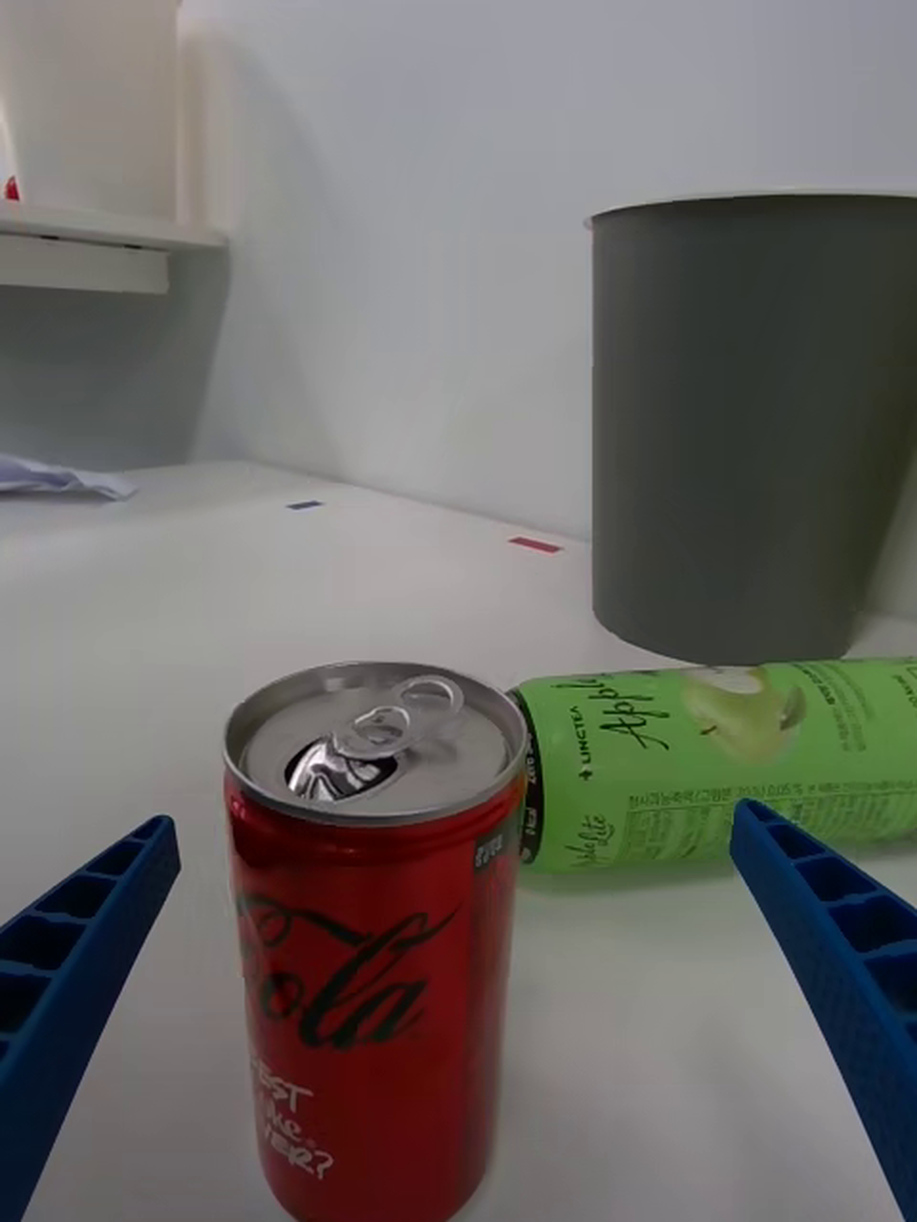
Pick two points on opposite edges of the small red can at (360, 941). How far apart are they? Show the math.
Physical span ≈ 4.8 cm
Opposite edges: (239, 941), (511, 941)
Span in the image = 511 - 239 = 272 px
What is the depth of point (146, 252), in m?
0.889
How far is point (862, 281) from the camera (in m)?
0.319
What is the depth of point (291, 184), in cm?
77.9
